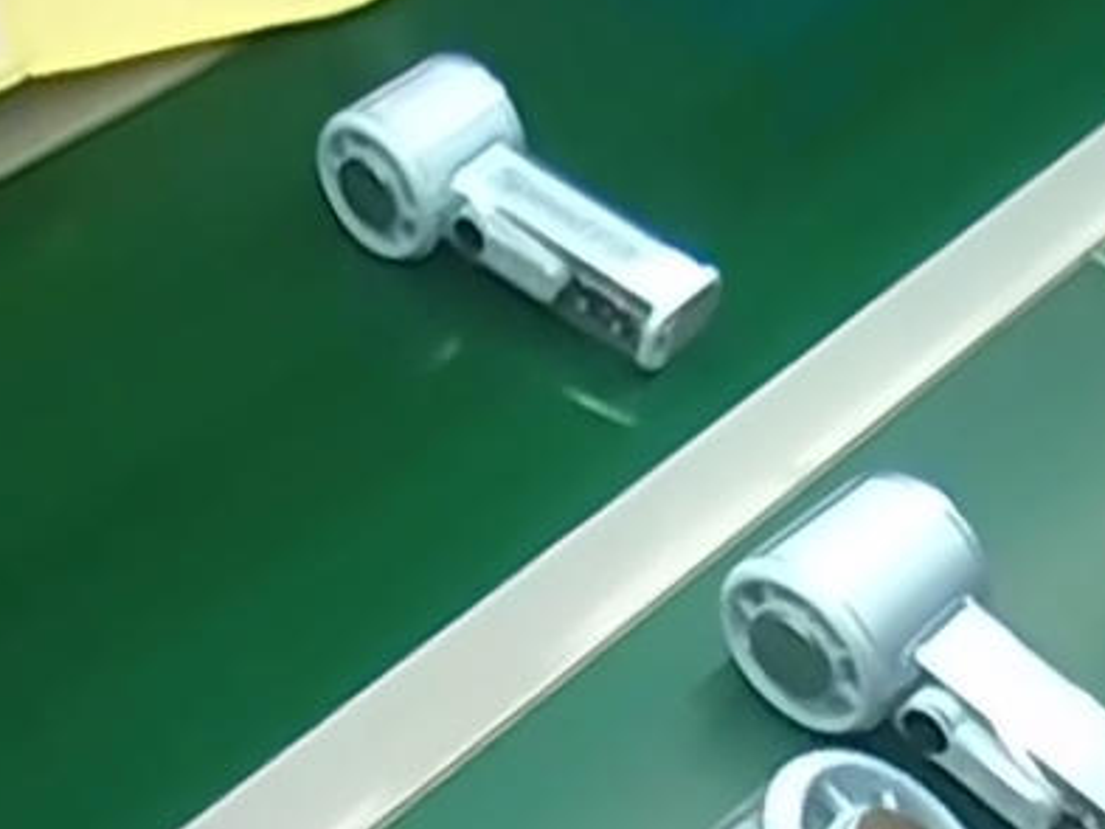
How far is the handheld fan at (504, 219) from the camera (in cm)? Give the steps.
Edges: (360, 98), (666, 365)
Physical size ≈ 14.6 cm
Size in the image = sqrt((666 - 360)^2 + (365 - 98)^2) = 406 px
Focal length ≈ 1780 px
Distance = focal length * physical size / size in the image = 1780 * 14.6 / 406 = 64.0 cm
